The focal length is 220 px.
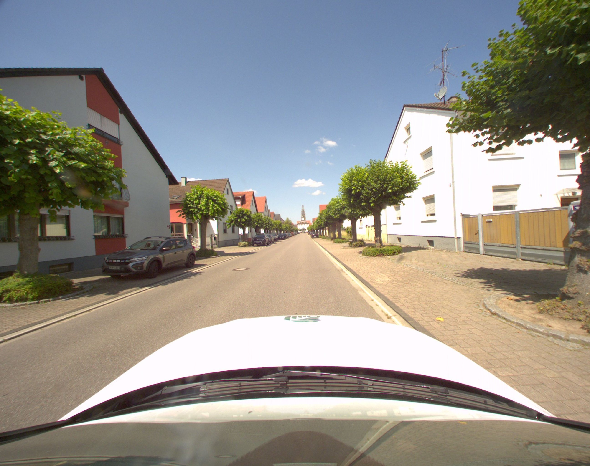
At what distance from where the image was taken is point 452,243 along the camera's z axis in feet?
36.3

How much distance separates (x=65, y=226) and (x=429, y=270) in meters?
15.4

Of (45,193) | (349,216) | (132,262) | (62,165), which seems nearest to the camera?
(62,165)

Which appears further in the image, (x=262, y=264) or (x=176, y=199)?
(x=176, y=199)

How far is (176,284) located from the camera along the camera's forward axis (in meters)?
7.23

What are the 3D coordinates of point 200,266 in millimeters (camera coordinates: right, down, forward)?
(-4996, 1746, 11203)

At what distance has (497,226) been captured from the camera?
8519 mm

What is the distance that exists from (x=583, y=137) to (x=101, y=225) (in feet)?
57.3

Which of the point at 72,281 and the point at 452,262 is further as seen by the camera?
the point at 452,262

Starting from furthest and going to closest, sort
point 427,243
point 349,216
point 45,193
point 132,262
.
point 349,216 → point 427,243 → point 132,262 → point 45,193

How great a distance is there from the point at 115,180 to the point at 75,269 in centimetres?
618

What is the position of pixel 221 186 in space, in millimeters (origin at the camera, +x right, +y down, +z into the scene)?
(-10614, -6026, 30171)

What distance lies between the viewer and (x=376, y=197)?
1068cm

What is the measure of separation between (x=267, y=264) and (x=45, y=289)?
23.0ft

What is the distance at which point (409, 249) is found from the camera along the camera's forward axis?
13.3 metres

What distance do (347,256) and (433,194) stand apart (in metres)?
6.00

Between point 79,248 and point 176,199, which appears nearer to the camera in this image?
point 79,248

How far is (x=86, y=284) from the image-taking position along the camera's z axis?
6949 millimetres

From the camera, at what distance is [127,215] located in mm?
13426

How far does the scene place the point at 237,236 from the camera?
35.1m

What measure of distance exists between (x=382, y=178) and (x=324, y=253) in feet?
23.0

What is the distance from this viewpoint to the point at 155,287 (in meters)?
7.16

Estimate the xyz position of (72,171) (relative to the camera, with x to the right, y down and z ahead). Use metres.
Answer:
(-6.32, -1.66, 6.16)
